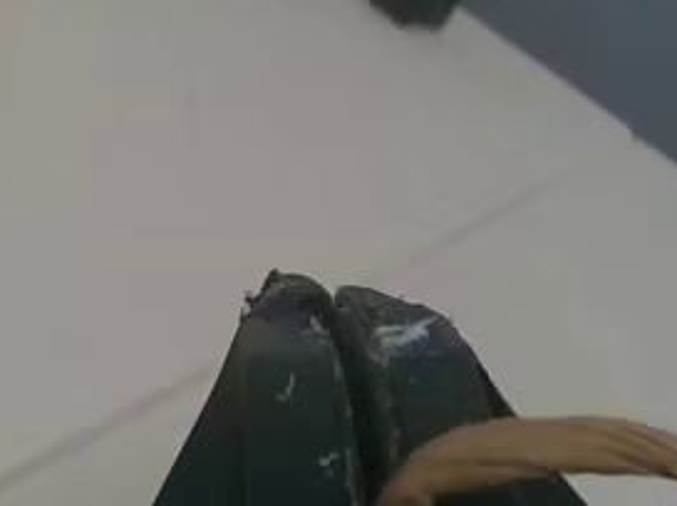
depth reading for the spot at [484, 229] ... 20.6 inches
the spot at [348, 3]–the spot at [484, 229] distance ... 9.5 inches
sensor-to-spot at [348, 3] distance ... 27.0 inches
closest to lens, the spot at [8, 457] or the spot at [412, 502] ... the spot at [412, 502]
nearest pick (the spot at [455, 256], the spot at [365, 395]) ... the spot at [365, 395]
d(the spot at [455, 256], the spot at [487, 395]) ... 16.5 inches
